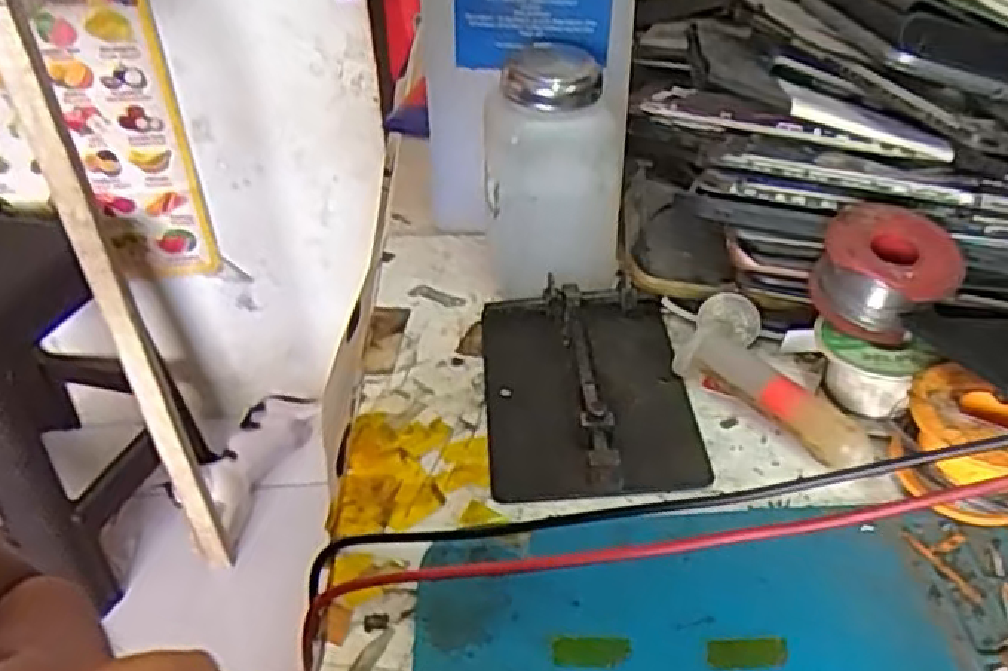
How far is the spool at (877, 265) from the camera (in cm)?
35.8
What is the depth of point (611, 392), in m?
0.35
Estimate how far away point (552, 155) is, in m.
0.37
